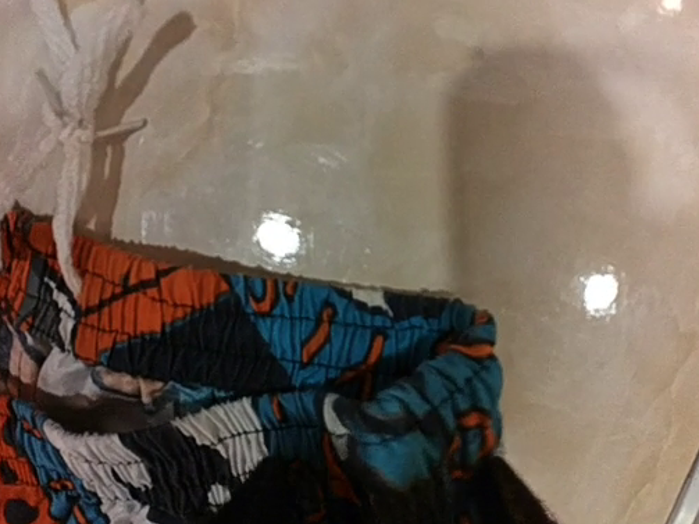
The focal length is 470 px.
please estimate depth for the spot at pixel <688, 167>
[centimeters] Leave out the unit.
9.2
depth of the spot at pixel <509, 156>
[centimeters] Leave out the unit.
9.7
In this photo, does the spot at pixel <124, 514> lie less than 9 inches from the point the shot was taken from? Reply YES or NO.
YES
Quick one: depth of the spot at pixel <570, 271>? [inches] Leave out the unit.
3.9
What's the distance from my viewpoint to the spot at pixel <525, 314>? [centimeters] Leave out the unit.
10.1
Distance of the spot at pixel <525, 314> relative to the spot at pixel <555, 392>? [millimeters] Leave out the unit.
22
